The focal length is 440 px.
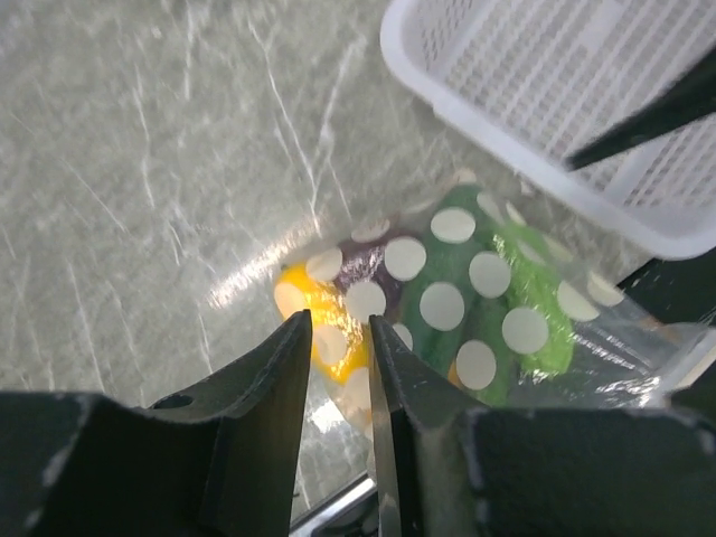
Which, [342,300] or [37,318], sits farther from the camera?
[37,318]

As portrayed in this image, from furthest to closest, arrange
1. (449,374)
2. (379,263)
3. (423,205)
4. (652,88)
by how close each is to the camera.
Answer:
(652,88), (423,205), (379,263), (449,374)

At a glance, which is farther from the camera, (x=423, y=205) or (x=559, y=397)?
(x=423, y=205)

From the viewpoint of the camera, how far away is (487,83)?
1.260 ft

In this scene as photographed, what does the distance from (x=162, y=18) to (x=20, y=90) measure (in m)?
0.15

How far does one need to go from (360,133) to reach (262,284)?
6.33 inches

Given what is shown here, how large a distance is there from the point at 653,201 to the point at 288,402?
1.324 feet

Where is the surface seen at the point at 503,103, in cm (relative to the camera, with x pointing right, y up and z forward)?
(13.0, 14.8, 38.4)

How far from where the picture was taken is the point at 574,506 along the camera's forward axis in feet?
0.10

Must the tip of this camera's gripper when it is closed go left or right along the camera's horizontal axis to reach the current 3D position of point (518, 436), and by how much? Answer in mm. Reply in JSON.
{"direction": "right", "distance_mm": 18}

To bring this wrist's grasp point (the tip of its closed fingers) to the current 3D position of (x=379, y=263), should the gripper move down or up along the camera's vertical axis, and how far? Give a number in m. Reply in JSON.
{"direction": "up", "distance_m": 0.023}

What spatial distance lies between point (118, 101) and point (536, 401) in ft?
1.40

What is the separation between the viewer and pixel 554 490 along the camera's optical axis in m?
0.03

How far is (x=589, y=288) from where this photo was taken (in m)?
0.29

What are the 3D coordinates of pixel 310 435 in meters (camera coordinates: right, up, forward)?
(-0.042, -0.149, 0.396)

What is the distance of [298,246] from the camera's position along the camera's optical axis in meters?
0.39

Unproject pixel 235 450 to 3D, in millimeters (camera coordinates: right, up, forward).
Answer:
(-17, -26, 63)

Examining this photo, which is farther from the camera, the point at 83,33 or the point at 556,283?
the point at 83,33

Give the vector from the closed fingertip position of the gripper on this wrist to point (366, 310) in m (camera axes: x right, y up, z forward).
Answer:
(0.013, -0.009, 0.146)

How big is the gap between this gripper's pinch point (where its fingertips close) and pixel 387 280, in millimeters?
145

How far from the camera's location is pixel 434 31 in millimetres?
362

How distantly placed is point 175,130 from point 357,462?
343mm

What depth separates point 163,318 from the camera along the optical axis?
39.7cm

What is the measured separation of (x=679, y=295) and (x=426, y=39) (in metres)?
0.31

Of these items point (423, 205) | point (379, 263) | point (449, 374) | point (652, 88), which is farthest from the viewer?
point (652, 88)

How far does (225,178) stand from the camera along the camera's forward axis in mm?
393

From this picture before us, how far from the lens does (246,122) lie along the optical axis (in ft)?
1.28
